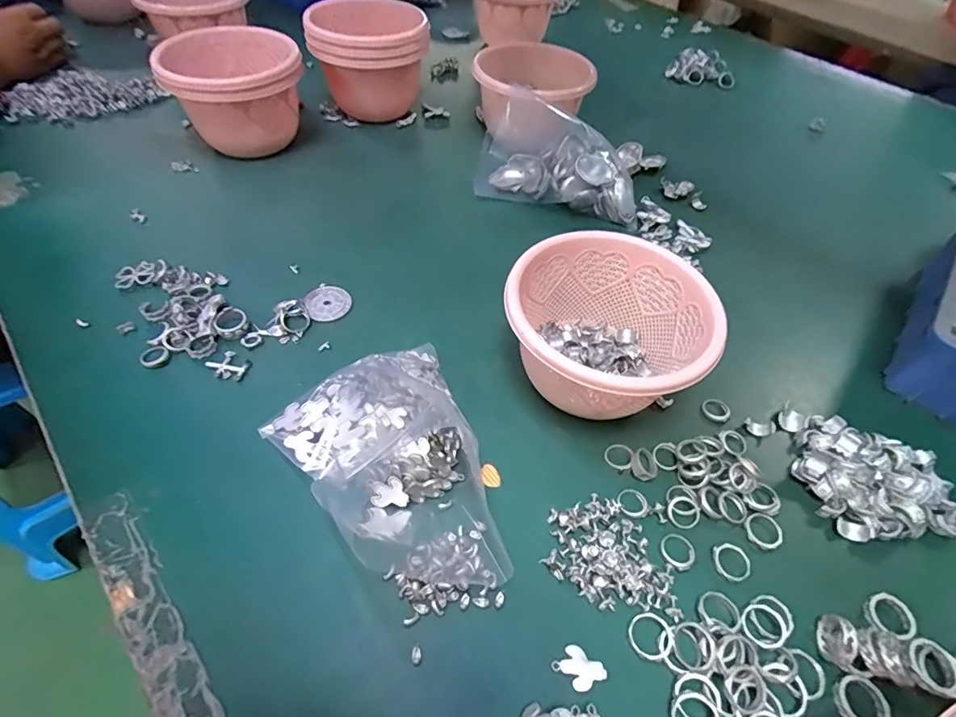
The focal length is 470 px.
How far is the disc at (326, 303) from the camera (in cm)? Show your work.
Edge pixels: (301, 301), (352, 301)
Real span ~ 4.8 cm
Apparent span = 352 - 301 = 51 px
Distance from the camera = focal length * real span / apparent span = 470 * 4.8 / 51 = 44.2 cm
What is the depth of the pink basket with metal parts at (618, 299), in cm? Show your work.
Edge pixels: (506, 318), (726, 318)
Real span ~ 17.3 cm
Apparent span = 726 - 506 = 220 px
Distance from the camera = focal length * real span / apparent span = 470 * 17.3 / 220 = 37.0 cm
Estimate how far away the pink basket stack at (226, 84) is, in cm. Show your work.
Edge pixels: (149, 67), (304, 67)
Real span ~ 18.7 cm
Apparent span = 304 - 149 = 155 px
Distance from the camera = focal length * real span / apparent span = 470 * 18.7 / 155 = 56.7 cm
